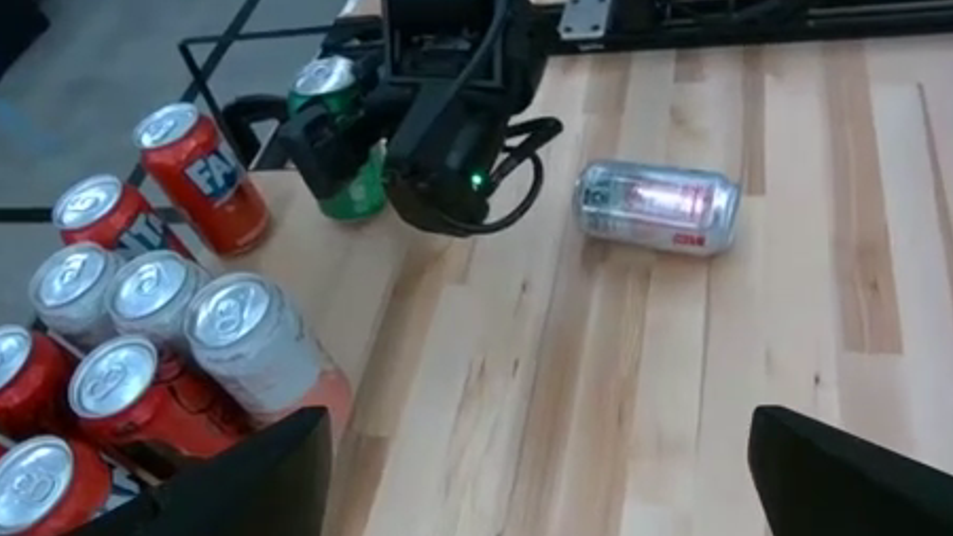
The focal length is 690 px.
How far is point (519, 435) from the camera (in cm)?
50.2
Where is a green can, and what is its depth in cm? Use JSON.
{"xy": [325, 79], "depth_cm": 53.6}
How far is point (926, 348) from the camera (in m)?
0.474
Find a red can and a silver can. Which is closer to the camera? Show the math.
Red can: at (191, 164), depth ≈ 53.0 cm
Silver can: at (75, 276), depth ≈ 45.1 cm
Depths: 45.1 < 53.0
Closer to the camera: silver can
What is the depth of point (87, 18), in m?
2.915
